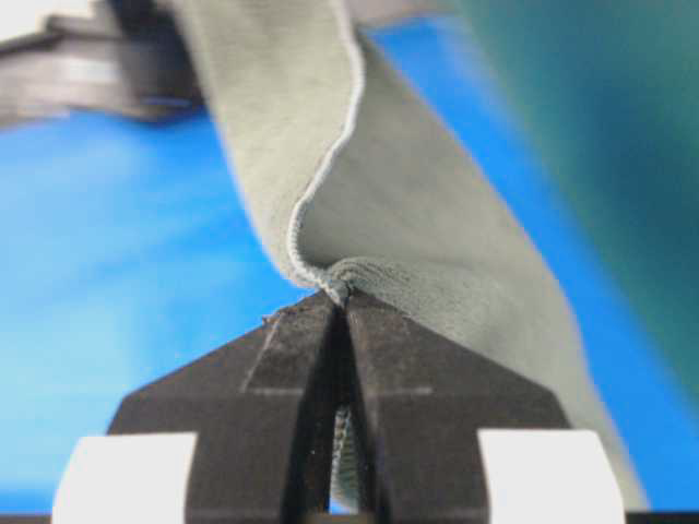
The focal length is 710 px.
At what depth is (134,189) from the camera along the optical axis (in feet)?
2.489

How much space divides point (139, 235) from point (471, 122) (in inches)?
14.83

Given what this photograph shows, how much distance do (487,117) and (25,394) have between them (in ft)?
1.794

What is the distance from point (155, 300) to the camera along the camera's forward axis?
27.00 inches

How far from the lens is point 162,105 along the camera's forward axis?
780 mm

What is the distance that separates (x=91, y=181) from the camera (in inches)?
30.14

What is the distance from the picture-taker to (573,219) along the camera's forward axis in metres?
0.710

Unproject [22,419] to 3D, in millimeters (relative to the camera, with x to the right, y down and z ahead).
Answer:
(-284, 130, 623)

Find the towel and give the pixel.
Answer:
[415, 207]

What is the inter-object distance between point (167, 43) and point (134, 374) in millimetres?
358

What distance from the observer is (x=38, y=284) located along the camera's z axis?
2.297 feet

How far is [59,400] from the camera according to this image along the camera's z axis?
2.073 feet

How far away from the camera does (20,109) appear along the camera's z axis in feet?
2.721

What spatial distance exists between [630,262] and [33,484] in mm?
552

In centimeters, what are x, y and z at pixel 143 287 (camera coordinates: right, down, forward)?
(-19.7, 1.5, 69.4)
